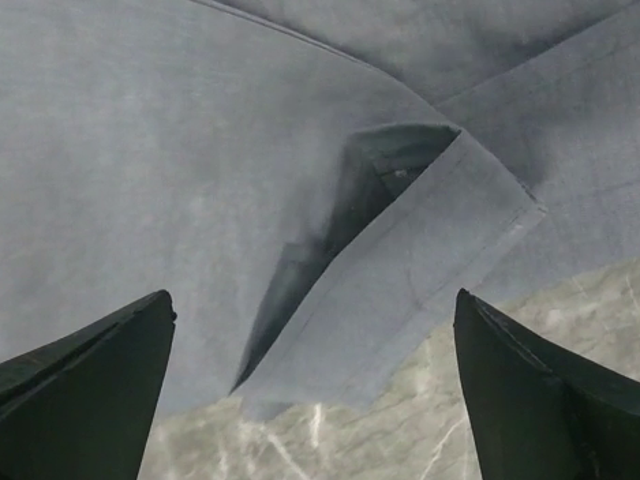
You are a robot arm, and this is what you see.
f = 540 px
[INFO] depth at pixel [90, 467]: 10.1 centimetres
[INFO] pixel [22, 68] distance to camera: 17.7 centimetres
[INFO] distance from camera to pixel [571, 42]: 18.4 centimetres
